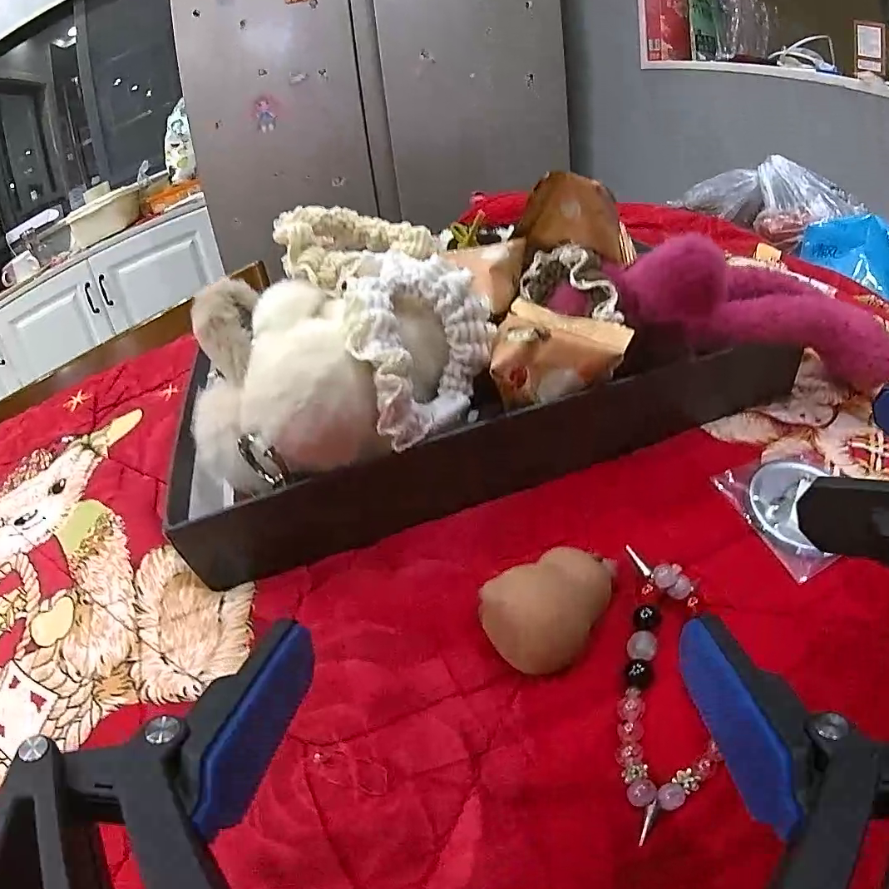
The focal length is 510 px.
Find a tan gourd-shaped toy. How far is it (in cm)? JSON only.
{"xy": [541, 611], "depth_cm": 14.1}
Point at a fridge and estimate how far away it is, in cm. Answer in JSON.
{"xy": [366, 66], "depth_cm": 80.8}
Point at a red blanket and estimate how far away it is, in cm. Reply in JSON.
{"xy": [435, 840], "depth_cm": 11.2}
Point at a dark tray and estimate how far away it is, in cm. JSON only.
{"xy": [328, 513], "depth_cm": 17.7}
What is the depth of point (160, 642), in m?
0.163
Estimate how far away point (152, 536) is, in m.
0.197
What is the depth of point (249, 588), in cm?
17.6
